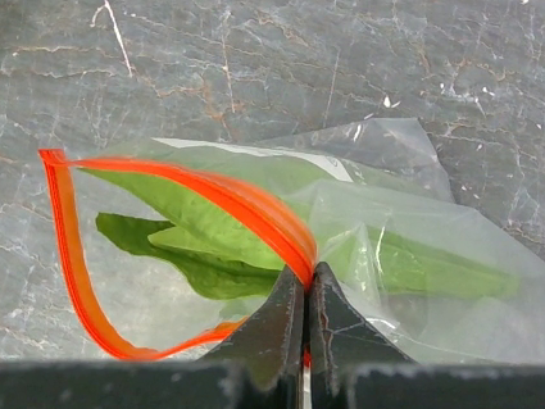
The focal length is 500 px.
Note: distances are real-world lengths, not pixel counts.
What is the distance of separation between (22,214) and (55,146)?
0.195 ft

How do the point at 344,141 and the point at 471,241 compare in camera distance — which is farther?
the point at 344,141

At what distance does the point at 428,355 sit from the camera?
0.343 meters

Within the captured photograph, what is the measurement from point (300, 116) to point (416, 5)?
0.122 m

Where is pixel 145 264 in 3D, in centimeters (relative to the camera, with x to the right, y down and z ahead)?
(-9.6, 4.6, 38.9)

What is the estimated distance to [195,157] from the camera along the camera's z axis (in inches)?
15.26

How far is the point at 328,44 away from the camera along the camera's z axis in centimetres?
38.2

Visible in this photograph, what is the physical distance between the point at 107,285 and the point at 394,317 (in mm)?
217

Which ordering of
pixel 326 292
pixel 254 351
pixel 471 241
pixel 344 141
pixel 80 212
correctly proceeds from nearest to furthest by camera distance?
pixel 254 351, pixel 326 292, pixel 471 241, pixel 344 141, pixel 80 212

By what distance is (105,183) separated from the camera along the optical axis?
40.0 cm

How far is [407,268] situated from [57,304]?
0.876ft

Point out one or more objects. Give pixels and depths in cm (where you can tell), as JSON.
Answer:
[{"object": "green leaf", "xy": [212, 236]}, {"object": "zipper", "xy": [199, 187]}, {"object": "zip-top bag", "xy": [507, 313], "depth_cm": 33.7}, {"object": "grey table", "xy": [481, 31], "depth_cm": 36.4}]

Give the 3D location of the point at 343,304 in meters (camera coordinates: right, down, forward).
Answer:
(0.016, 0.022, 0.108)

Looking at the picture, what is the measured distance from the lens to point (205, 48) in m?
0.398

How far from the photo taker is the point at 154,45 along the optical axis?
1.330ft

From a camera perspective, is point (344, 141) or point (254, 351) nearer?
point (254, 351)

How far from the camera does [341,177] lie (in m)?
0.367

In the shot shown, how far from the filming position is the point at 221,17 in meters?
0.399
